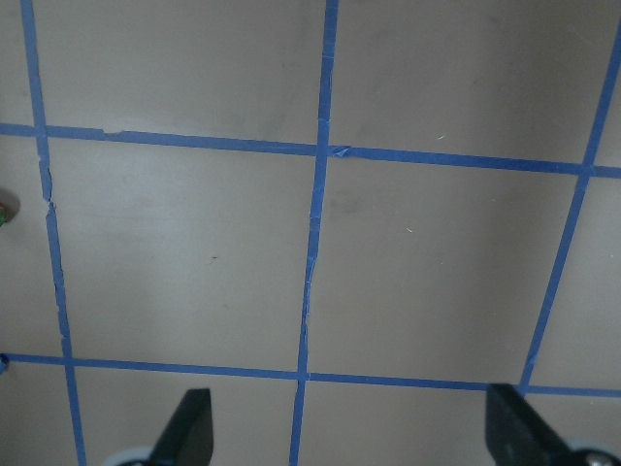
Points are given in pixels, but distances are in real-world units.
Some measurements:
<question>Distance from point column 190, row 323 to point column 179, row 148? No need to be exact. Reply in plain English.</question>
<answer>A straight line from point column 179, row 148 to point column 190, row 323 would be 18 centimetres long.</answer>
<question>Can you estimate how far point column 161, row 62 is from point column 6, row 217? No need to be exact. Reply in plain English.</question>
<answer>The actual distance between point column 6, row 217 and point column 161, row 62 is close to 20 centimetres.</answer>
<question>how far point column 235, row 186 from point column 410, row 394
No need to be exact. Reply in plain English.</question>
<answer>The straight-line distance between point column 235, row 186 and point column 410, row 394 is 29 centimetres.</answer>
